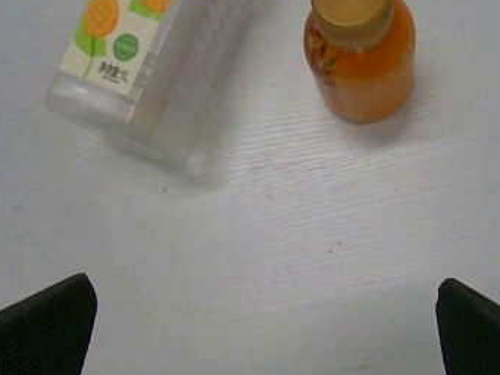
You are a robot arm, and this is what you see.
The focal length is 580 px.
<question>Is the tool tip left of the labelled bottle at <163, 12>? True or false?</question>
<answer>false</answer>
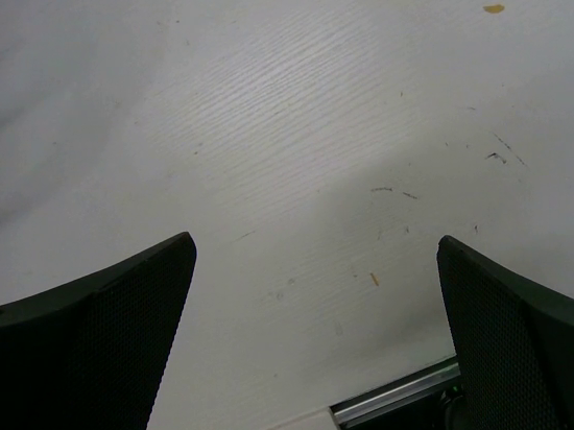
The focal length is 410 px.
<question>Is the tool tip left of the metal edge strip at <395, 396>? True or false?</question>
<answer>true</answer>
